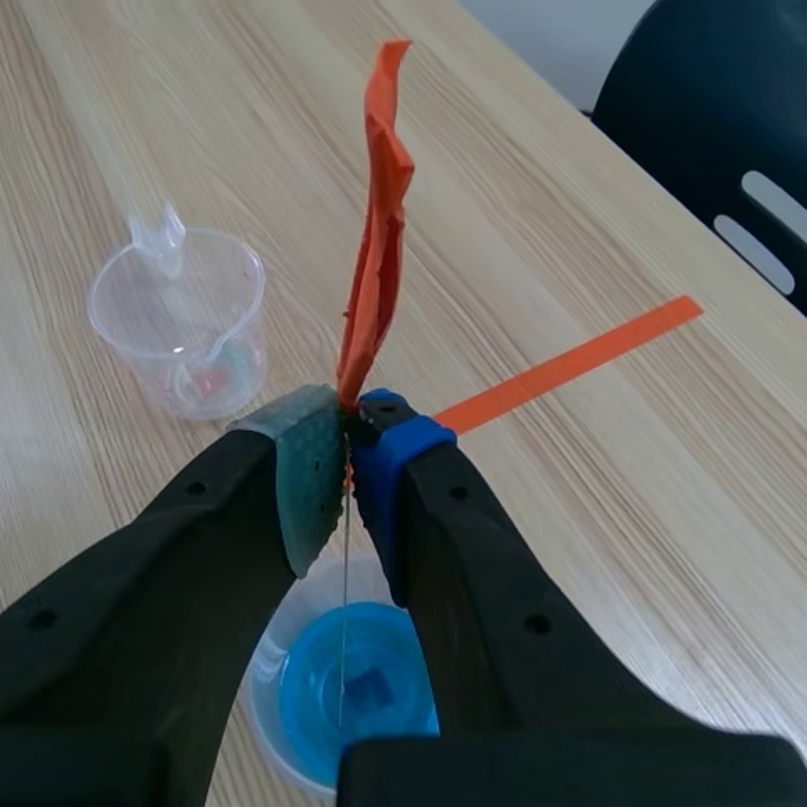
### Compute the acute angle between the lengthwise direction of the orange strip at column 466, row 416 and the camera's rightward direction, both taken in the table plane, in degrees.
around 29 deg

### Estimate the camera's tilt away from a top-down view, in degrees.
around 31 deg

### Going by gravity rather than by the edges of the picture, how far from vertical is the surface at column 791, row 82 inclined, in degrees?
around 41 deg

